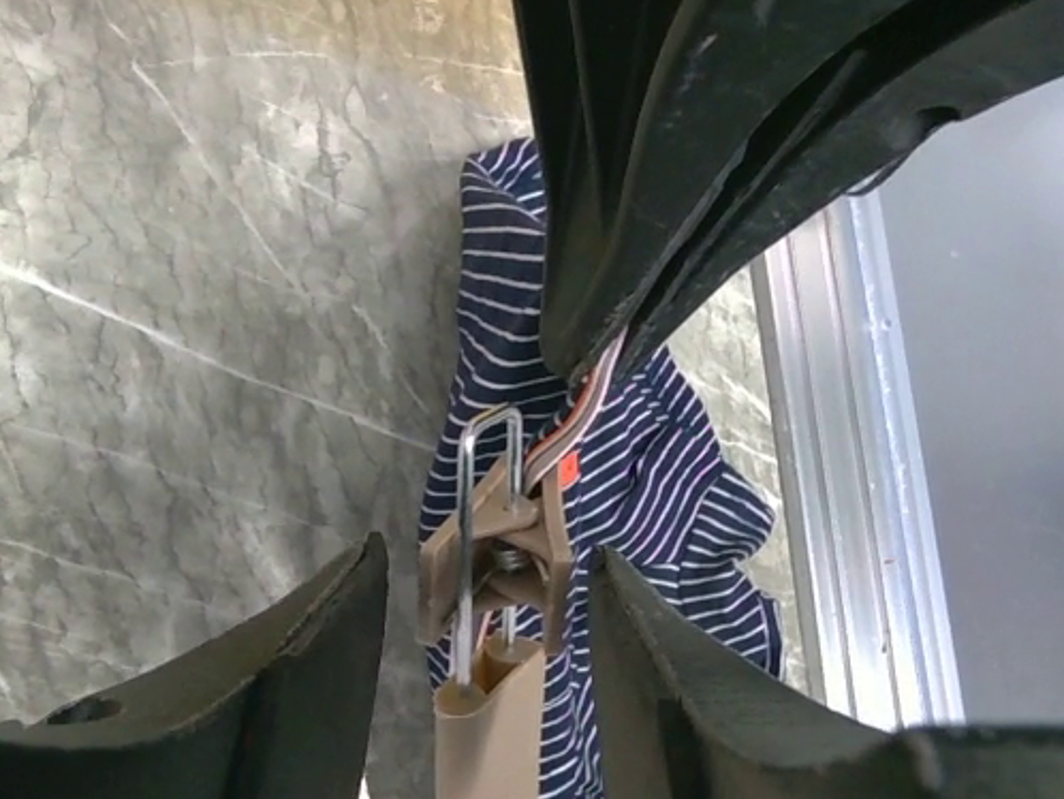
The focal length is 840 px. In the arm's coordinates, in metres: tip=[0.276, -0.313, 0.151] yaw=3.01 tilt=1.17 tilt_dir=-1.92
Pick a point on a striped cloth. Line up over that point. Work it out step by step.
Striped cloth: at (659, 496)
Going straight down, the gripper lands at: (482, 565)
Error right in the image: about 0.131 m
Error up in the image: about 0.049 m
Image right, in the arm's axes = (cos(yaw), sin(yaw)) = (cos(3.01), sin(3.01)) = (-0.991, 0.131)
Image up, in the arm's axes = (-sin(yaw), cos(yaw)) = (-0.131, -0.991)
Move = error right * image right + error up * image up = 0.131 * (-0.991, 0.131) + 0.049 * (-0.131, -0.991) = (-0.136, -0.031) m
Target = tip + move = (0.276, -0.313) + (-0.136, -0.031) = (0.140, -0.344) m
Distance to move = sqrt((-0.136)^2 + (-0.031)^2) = 0.139 m
Already lined up (within 0.02 m)? 0.139 >= 0.02, so no
